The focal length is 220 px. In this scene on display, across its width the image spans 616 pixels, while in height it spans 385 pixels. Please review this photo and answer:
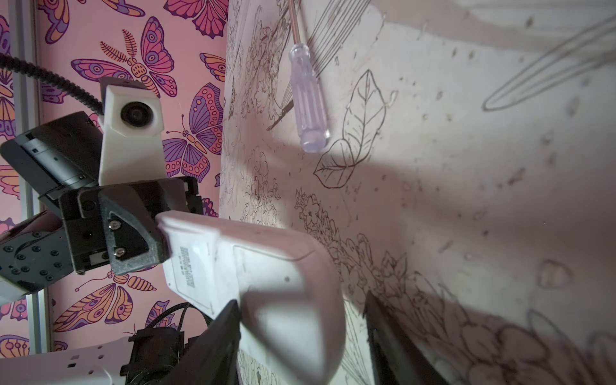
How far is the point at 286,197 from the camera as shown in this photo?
0.620 ft

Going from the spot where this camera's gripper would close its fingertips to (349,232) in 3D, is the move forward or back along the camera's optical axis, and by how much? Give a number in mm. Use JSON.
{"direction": "forward", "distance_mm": 19}

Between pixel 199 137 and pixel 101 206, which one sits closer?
pixel 101 206

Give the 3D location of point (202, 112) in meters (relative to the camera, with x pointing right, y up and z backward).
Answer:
(-0.284, 0.198, -0.617)

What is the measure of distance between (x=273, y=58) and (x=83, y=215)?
0.210 metres

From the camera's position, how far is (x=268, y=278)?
0.080m

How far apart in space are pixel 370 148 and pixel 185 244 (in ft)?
0.374

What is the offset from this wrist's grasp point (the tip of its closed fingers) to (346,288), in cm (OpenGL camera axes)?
(2.4, 0.0, -2.0)

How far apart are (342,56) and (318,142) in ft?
0.153

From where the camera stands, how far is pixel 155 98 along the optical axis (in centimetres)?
17.3

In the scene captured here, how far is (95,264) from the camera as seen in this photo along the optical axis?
7.15 inches

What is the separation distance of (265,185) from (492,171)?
20.3cm

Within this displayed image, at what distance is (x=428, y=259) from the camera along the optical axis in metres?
0.076

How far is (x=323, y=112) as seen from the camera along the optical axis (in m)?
0.141

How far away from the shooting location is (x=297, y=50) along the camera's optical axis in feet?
0.498

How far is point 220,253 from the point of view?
0.328 feet

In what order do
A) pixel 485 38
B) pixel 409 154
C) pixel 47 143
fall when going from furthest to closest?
pixel 47 143, pixel 409 154, pixel 485 38

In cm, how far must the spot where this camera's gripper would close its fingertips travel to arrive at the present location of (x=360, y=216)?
4.9

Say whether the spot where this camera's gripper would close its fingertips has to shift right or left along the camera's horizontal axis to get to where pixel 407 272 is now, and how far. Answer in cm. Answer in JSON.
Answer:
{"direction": "right", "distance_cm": 4.1}

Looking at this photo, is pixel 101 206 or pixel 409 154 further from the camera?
pixel 101 206

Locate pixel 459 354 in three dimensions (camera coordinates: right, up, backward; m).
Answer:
(0.048, -0.048, -0.067)

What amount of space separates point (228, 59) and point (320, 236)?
520 mm

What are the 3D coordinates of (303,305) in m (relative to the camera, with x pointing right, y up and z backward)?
(0.000, -0.037, -0.072)

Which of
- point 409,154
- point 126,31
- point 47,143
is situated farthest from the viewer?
point 126,31

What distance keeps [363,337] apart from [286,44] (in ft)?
0.710

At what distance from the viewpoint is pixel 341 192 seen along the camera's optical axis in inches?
4.74

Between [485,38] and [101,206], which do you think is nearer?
[485,38]
